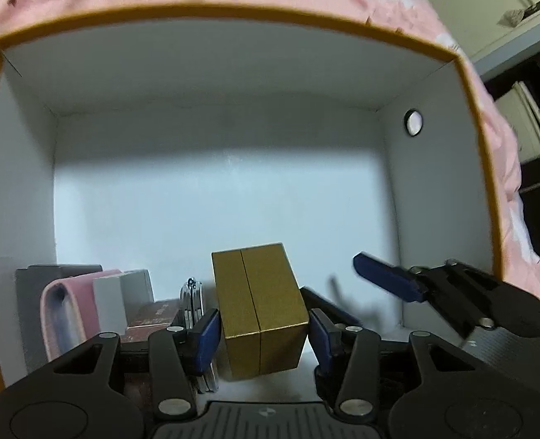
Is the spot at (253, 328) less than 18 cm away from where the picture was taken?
yes
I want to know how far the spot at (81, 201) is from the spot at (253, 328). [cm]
Just about 16.9 cm.
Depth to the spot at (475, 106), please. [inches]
Somewhere near 6.9 in.
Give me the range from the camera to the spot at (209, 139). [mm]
That's 237 mm.
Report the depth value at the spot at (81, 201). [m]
0.205 m, roughly.
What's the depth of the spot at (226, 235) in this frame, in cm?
23.2 cm from the camera.
